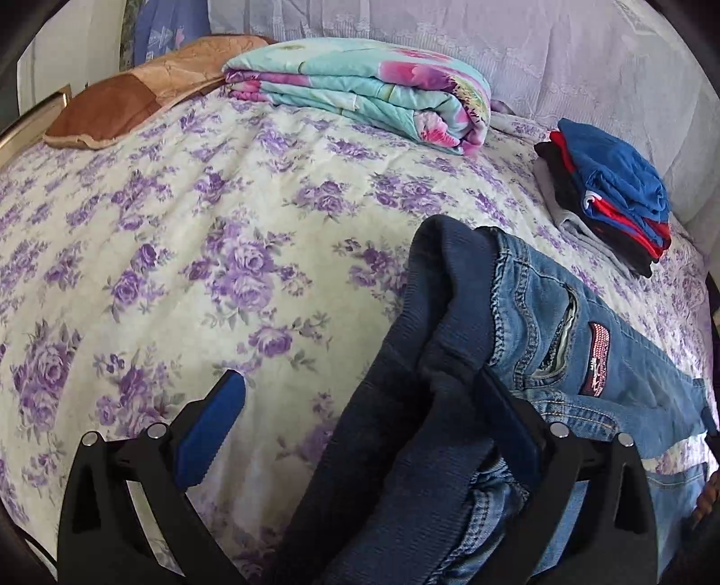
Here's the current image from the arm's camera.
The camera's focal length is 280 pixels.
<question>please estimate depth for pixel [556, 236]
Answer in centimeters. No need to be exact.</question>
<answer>~29 centimeters</answer>
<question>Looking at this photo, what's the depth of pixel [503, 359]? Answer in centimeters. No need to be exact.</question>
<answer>~12 centimeters</answer>
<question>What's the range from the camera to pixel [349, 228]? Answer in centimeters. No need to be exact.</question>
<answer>~19 centimeters</answer>
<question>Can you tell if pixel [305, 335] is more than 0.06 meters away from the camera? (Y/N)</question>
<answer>Y</answer>
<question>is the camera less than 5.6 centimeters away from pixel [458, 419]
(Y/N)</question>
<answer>N</answer>
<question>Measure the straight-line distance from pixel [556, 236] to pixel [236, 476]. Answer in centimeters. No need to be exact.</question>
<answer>~40 centimeters</answer>
